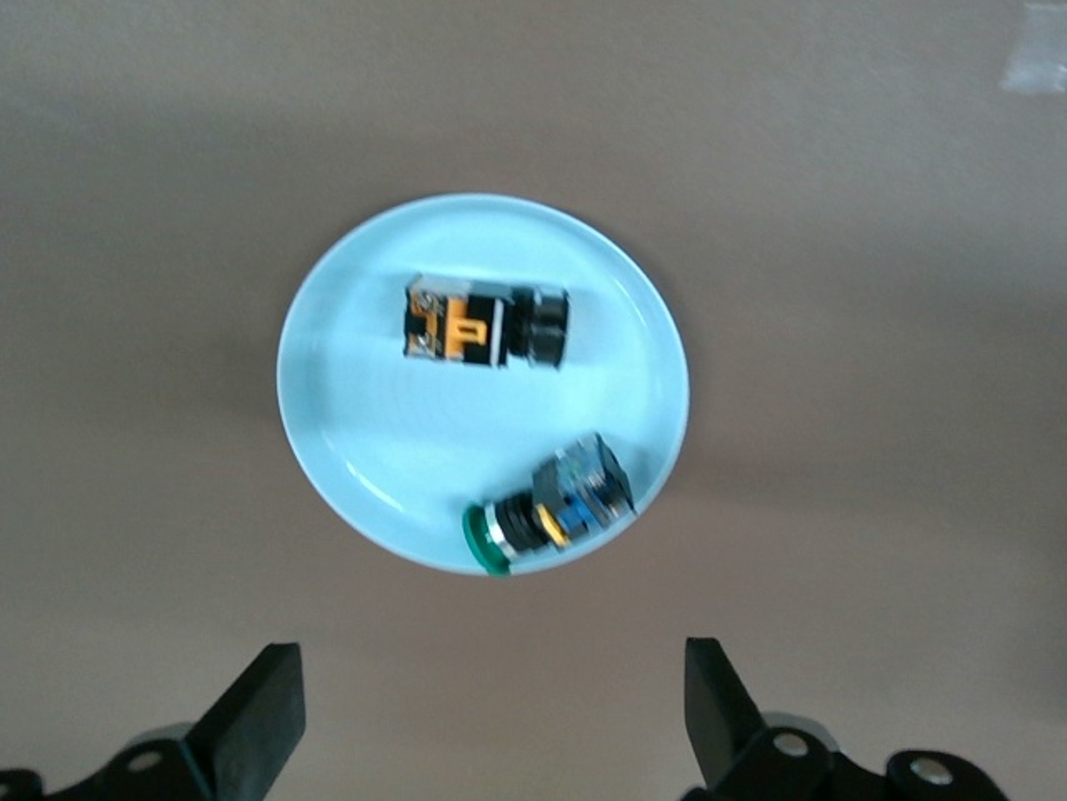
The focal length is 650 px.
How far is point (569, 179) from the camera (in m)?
0.270
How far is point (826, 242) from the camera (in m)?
0.279
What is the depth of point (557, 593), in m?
0.357
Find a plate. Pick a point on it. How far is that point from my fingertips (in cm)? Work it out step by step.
Where the fingertips would meet: at (498, 652), depth ≈ 16.4 cm
Plate: at (350, 401), depth ≈ 30.8 cm
Forward = object depth - fingertip depth = 30.8 - 16.4 = 14.4 cm
Right of the fingertips ≈ -7.9 cm
Down from the fingertips ≈ -6.5 cm
Straight-line distance = sqrt(forward^2 + right^2 + down^2) = sqrt(14.4^2 + (-7.9)^2 + (-6.5)^2) = 17.7 cm
